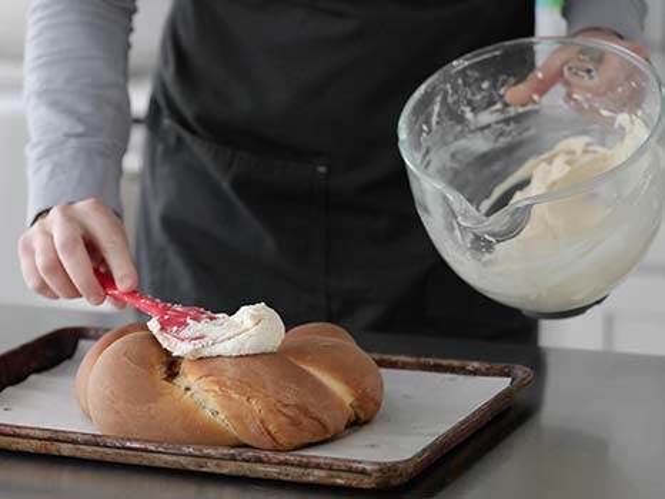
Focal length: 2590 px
The red spatula near 159,308 and the white parchment paper near 376,439 sit about 0.2m from each other.
